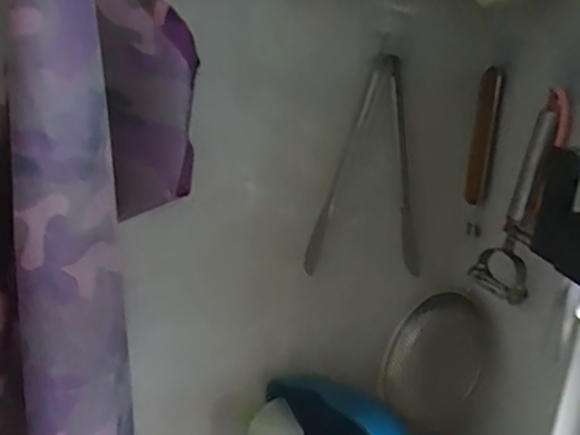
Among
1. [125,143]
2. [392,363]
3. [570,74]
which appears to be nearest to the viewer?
[570,74]

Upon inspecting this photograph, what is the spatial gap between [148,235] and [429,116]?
1.016 ft

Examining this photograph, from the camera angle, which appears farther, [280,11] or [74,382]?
[280,11]

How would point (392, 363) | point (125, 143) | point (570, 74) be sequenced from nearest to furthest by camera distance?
point (570, 74) → point (125, 143) → point (392, 363)

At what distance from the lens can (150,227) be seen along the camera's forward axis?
0.602 meters

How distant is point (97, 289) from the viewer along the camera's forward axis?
570 millimetres

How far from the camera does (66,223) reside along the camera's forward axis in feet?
1.799

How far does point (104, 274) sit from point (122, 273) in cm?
2.3

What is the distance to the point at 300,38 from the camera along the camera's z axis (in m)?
0.834

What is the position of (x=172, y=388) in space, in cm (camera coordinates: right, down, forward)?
(-13.4, 19.5, 72.2)

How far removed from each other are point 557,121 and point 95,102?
422mm

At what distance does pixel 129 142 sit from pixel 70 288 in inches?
5.71

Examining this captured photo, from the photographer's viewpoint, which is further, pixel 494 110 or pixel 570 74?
pixel 494 110

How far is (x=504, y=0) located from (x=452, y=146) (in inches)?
6.55

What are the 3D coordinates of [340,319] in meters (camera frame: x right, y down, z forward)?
(0.068, 0.137, 0.844)

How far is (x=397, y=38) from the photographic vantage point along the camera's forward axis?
63.3cm

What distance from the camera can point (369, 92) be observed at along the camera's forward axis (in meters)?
0.655

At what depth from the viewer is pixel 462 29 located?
61.8cm

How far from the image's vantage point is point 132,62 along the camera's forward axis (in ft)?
1.973

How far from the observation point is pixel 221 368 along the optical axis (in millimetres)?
752

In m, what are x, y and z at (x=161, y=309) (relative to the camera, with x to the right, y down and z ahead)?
(-0.133, 0.095, 0.660)

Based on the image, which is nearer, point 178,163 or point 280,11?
point 178,163

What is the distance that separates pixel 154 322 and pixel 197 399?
13.7cm
